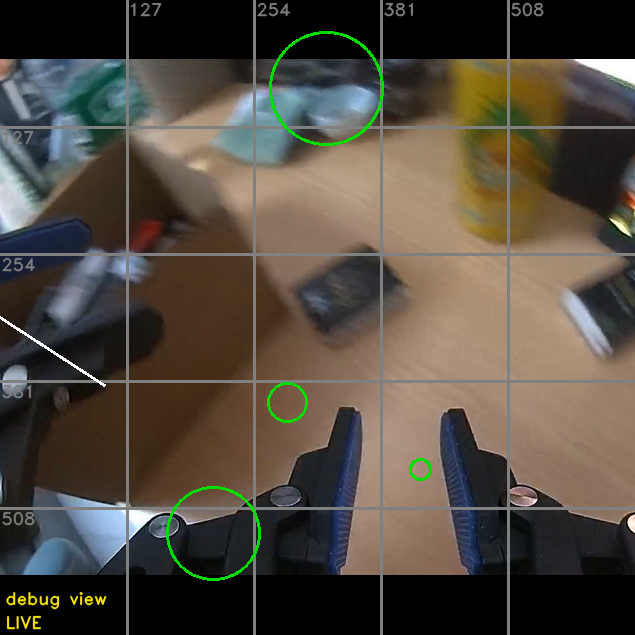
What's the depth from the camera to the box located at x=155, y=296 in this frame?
roughly 7.8 inches
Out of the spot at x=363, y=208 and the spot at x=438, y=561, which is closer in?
the spot at x=438, y=561
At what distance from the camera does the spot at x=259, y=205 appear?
roughly 15.1 inches
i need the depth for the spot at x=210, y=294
roughly 9.0 inches
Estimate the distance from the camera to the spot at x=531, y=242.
roughly 11.0 inches
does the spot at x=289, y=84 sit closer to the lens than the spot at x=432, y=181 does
no
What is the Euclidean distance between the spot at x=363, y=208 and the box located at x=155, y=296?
roughly 8.2 inches
